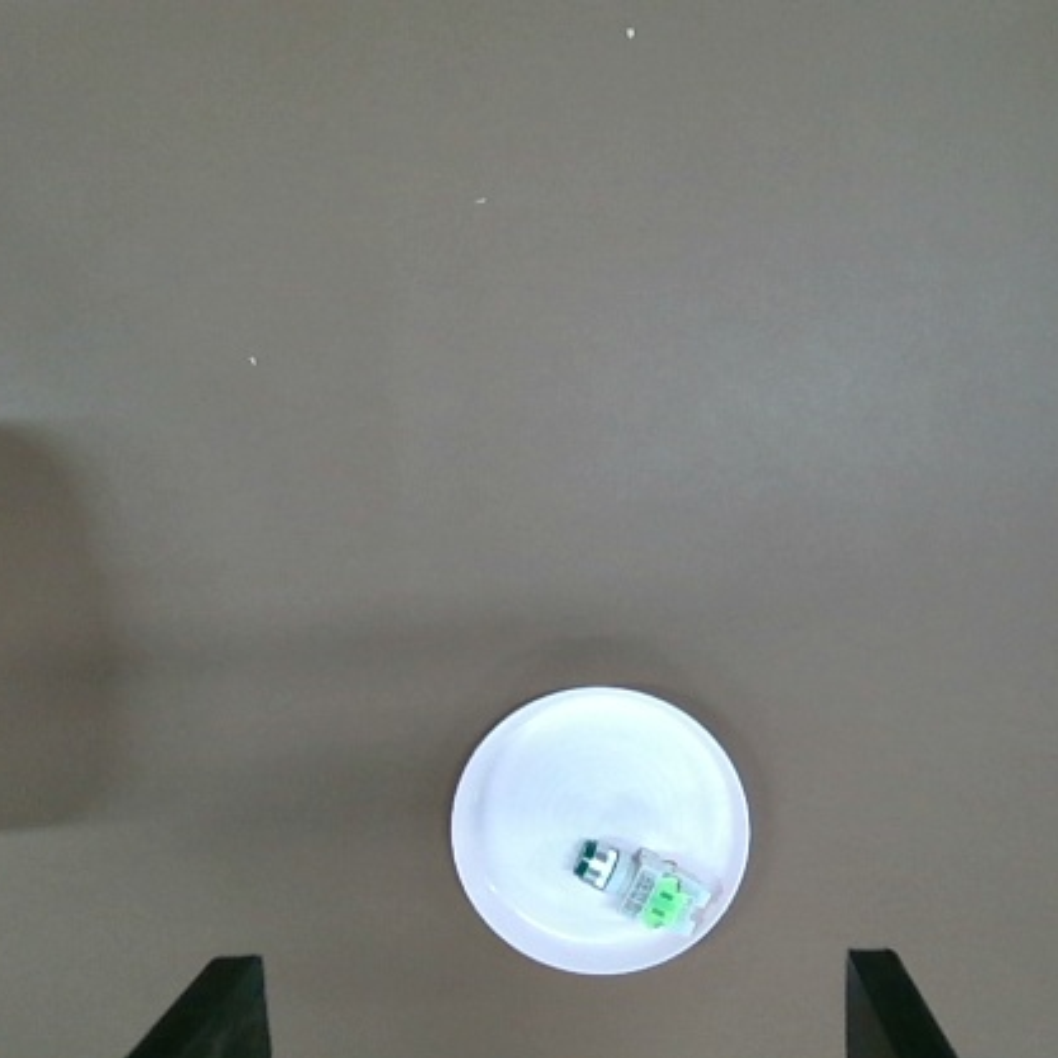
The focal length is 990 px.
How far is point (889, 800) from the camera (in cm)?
61.4
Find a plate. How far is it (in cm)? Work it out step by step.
Pixel: (602, 762)
Edges: (452, 830), (747, 830)
Apparent span = 747 - 452 = 295 px
Actual span ~ 18.1 cm
Distance from the camera = focal length * actual span / apparent span = 990 * 18.1 / 295 = 60.7 cm
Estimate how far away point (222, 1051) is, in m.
0.13
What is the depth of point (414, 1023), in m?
0.64
